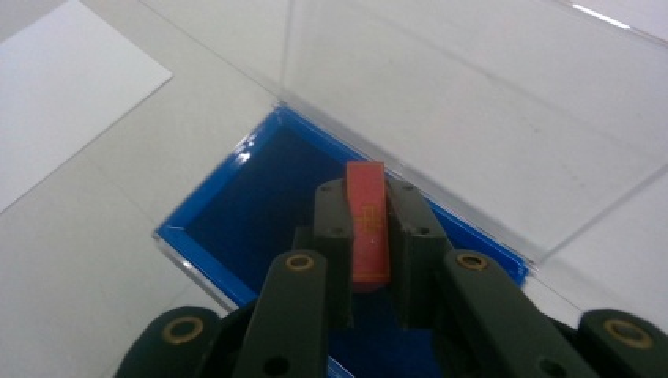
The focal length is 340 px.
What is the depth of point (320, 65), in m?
0.198
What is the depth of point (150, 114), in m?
0.188
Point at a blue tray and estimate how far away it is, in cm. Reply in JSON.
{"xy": [260, 196], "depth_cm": 15.0}
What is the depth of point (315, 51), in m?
0.203
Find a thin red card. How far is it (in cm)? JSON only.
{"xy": [371, 221], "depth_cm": 9.5}
